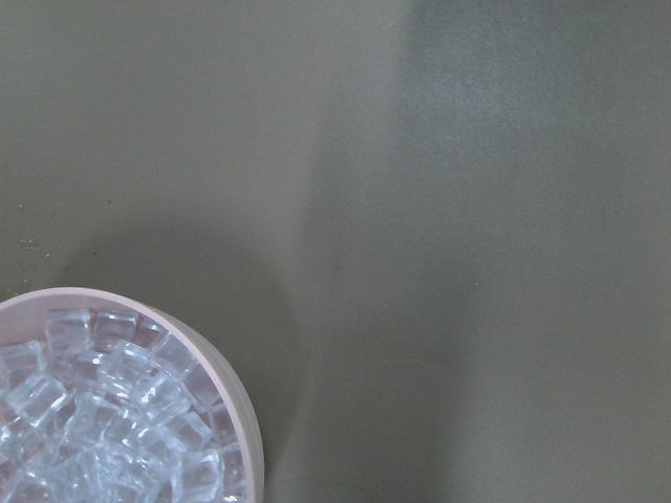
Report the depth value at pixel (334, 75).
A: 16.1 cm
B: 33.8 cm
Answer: B
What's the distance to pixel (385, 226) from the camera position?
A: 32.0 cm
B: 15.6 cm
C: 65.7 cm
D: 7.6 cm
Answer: A
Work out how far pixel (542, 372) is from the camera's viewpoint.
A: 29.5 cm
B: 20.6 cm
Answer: A
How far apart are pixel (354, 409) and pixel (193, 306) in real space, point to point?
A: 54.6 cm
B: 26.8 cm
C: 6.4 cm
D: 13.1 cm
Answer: D
